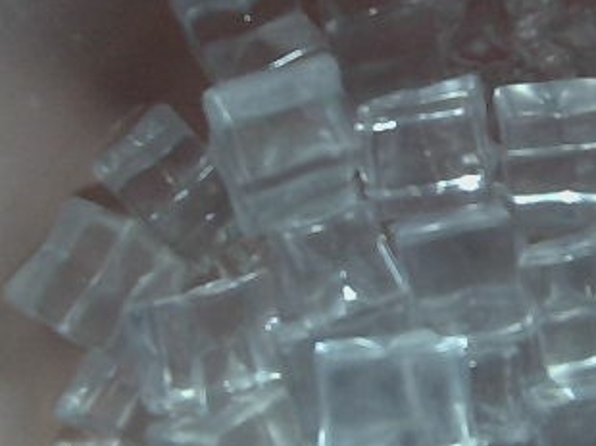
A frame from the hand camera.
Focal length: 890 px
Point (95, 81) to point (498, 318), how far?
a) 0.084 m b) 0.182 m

a

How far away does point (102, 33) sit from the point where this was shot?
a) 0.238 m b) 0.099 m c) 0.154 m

c

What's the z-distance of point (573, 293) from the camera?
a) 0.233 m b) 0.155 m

b

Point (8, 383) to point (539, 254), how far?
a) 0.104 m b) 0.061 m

a

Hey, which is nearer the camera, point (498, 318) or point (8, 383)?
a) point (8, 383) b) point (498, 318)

b

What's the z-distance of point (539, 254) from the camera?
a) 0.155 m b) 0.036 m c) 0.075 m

a

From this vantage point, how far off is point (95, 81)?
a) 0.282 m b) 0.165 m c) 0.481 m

b

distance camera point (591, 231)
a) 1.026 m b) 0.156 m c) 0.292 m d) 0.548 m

b

